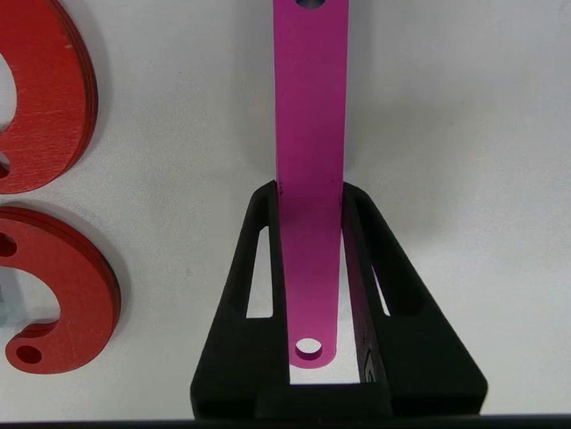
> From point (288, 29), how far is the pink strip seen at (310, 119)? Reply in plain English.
The distance separating point (288, 29) and the pink strip seen at (310, 119) is roughly 2.3 centimetres.
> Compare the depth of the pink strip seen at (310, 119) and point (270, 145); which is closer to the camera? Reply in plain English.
Depth-wise, of the pink strip seen at (310, 119) and point (270, 145), the nearer is the pink strip seen at (310, 119).
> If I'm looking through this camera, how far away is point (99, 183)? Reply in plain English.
The depth of point (99, 183) is 13.0 centimetres.
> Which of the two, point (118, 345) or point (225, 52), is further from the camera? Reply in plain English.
Of point (118, 345) and point (225, 52), the camera is farther from point (118, 345).
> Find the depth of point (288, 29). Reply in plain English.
The range from the camera to point (288, 29) is 9.3 centimetres.
